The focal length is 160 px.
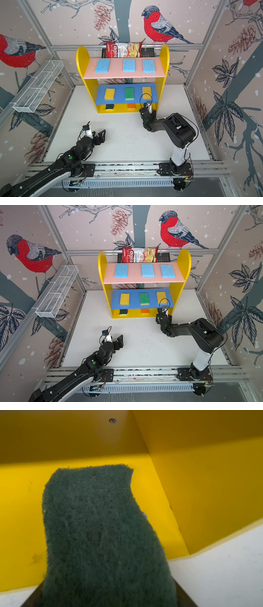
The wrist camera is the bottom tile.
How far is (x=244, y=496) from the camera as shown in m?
0.089

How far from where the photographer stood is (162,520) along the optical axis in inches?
6.00

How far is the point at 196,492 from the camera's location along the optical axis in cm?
12.3

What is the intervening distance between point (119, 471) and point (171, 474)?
4.6 centimetres

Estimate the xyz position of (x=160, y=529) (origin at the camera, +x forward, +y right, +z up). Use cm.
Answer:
(14.8, 2.4, -1.6)

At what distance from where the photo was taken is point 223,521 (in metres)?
0.106

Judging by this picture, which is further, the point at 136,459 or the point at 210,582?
the point at 136,459

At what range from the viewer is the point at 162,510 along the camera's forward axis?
6.18 inches

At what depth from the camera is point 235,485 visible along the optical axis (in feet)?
0.303

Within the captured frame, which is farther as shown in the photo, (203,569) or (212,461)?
(203,569)

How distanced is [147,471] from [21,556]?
13.2 centimetres

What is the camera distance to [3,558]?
11.0cm

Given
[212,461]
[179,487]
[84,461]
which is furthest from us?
[84,461]

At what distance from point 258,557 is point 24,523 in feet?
0.679

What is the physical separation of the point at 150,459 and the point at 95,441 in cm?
6.4

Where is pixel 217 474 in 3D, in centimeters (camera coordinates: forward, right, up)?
(10.2, 4.9, 1.9)

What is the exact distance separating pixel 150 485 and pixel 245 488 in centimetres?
8.8

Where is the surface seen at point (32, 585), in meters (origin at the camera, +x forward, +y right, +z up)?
(0.109, -0.067, -0.048)

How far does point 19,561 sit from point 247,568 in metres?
0.187

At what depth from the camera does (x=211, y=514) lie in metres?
0.113

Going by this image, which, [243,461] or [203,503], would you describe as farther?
[203,503]

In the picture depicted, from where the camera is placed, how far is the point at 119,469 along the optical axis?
0.138 m

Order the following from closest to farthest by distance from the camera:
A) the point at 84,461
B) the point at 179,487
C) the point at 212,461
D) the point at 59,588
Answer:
the point at 59,588 → the point at 212,461 → the point at 179,487 → the point at 84,461
